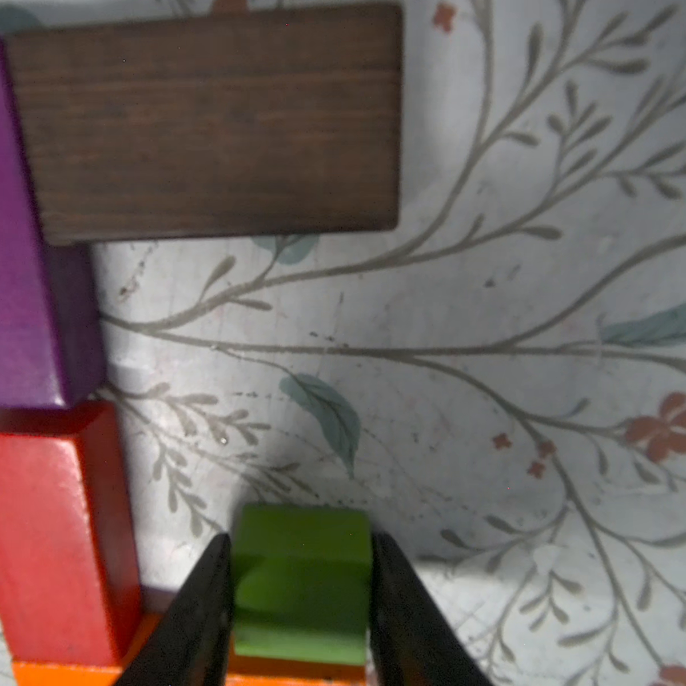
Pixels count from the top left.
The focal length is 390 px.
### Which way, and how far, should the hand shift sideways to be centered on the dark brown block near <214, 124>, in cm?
1.5 cm to the left.

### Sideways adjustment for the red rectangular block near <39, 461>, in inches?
2.2 in to the left.

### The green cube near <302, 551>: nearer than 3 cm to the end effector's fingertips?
Yes.

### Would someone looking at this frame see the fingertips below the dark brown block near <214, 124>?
Yes.

